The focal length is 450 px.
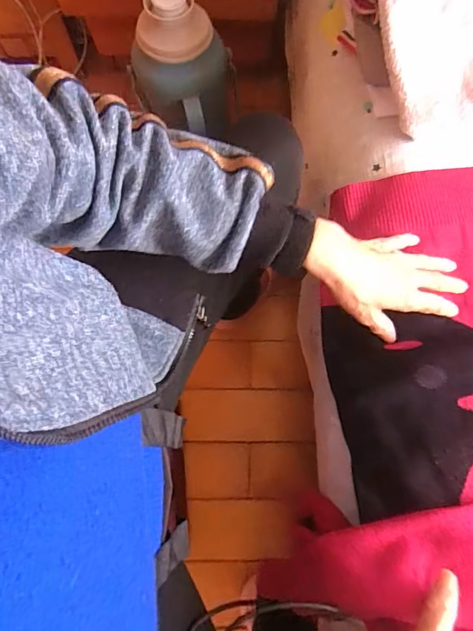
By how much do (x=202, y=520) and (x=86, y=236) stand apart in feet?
2.014

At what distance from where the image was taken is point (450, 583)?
381mm

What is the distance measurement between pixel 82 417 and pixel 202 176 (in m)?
0.189

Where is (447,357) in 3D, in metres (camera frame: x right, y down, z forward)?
(0.209, 0.040, 0.436)

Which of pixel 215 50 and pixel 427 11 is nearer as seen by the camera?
pixel 427 11

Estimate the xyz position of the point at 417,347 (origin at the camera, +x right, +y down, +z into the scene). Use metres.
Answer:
(0.184, 0.030, 0.447)

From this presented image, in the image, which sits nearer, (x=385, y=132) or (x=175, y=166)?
(x=175, y=166)

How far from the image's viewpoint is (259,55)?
31.89 inches

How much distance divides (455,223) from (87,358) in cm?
41.8

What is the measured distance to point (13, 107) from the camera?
23.5 cm

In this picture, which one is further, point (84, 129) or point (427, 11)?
point (427, 11)

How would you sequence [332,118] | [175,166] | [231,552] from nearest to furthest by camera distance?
1. [175,166]
2. [332,118]
3. [231,552]

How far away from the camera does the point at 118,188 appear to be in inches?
12.54

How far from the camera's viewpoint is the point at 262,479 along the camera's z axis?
811 millimetres

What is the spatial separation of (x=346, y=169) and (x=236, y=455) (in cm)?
52.9

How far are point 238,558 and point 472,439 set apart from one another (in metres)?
0.500

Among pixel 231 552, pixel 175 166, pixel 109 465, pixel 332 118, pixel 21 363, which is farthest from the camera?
pixel 231 552

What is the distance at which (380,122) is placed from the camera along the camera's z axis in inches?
20.28

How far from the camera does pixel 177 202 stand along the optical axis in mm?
325

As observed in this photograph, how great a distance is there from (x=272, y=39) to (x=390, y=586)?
825 millimetres

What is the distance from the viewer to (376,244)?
415 millimetres

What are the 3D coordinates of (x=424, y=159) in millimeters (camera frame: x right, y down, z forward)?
(219, -183, 492)

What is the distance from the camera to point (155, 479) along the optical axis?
397 mm
